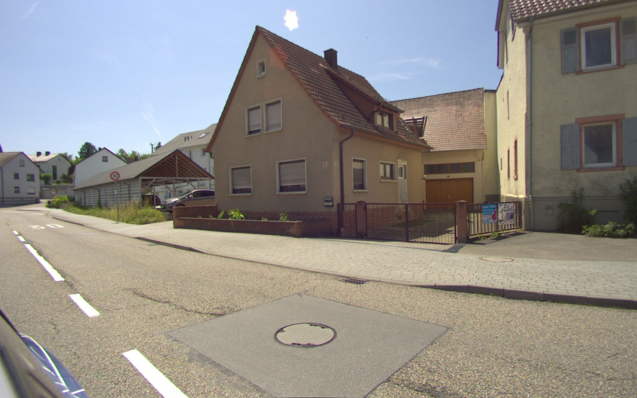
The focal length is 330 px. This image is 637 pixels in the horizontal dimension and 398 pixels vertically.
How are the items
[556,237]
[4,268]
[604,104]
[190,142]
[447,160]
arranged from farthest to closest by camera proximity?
[190,142]
[447,160]
[604,104]
[556,237]
[4,268]

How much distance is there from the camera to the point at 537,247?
8.59 m

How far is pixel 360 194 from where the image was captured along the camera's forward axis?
14430 mm

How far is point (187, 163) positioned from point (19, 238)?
13681 millimetres

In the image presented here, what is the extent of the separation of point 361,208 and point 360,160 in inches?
124

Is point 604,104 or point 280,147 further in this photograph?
point 280,147

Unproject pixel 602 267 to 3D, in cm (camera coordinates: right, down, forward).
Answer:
(542, 127, 621)

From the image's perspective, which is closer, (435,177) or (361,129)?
(361,129)

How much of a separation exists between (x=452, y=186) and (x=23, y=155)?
83854mm

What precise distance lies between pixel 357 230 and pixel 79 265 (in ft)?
27.9

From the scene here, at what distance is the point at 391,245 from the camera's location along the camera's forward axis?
31.9 feet

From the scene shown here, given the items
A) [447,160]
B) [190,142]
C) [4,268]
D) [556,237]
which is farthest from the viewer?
[190,142]

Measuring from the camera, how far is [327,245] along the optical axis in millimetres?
9923

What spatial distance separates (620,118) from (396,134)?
8648mm

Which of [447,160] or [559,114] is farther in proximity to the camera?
[447,160]

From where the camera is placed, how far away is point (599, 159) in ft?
36.0

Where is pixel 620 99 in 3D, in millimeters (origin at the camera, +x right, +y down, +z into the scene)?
(9744, -3057, 10520)

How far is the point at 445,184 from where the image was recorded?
26.0m

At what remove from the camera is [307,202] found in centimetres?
1382

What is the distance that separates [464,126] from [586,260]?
69.1ft

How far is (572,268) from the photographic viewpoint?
617 centimetres

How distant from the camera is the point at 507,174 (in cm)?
1906

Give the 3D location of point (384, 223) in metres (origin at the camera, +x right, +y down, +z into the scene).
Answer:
(3.44, 1.19, 16.07)
